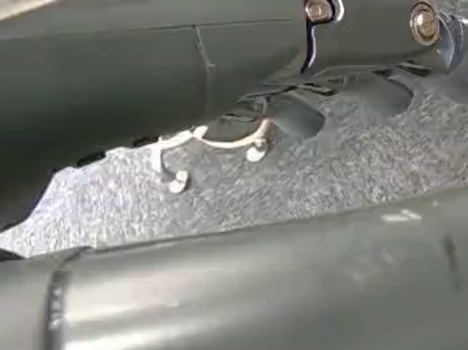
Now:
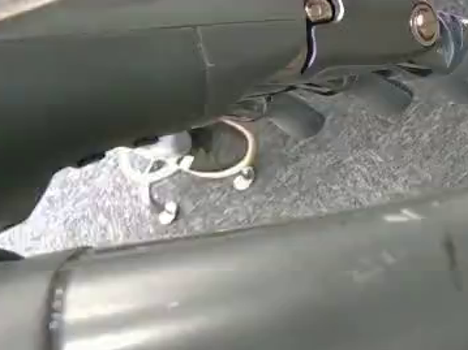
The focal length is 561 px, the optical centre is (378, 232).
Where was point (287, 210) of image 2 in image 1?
[300, 184]
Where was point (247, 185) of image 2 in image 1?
[259, 157]
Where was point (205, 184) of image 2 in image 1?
[217, 154]
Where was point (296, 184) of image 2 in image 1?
[310, 158]
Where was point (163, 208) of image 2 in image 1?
[174, 177]
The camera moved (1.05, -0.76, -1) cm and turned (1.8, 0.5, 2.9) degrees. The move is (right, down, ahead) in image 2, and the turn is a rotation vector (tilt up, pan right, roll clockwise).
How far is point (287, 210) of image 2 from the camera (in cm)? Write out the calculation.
In image 1: (300, 184)
Lens distortion: small
Corrected for the turn = (300, 184) rotated by (-1.8, -0.5, -2.9) degrees = (293, 206)
Shift in x = 293 - 287 = 6 px, too small to triangulate
Depth ~ 96.8 cm
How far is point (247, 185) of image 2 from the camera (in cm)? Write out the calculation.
In image 1: (259, 157)
Lens distortion: small
Corrected for the turn = (259, 157) rotated by (-1.8, -0.5, -2.9) degrees = (251, 181)
Shift in x = 251 - 247 = 4 px, too small to triangulate
Depth ~ 104.6 cm
